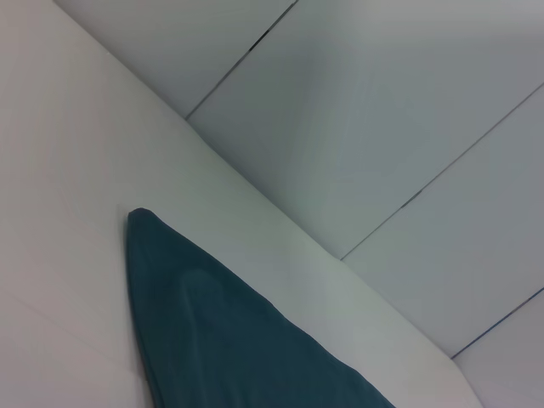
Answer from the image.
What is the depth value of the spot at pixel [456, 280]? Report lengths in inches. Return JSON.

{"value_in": 41.9}

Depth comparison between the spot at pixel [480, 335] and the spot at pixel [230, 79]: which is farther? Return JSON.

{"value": "spot at pixel [480, 335]"}

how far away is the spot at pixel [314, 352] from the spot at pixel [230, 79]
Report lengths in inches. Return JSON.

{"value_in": 18.8}

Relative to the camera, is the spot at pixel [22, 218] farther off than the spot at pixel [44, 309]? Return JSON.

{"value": true}

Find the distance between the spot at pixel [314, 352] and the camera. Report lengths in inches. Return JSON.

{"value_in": 21.8}

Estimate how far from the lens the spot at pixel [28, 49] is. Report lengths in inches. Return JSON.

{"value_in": 22.6}

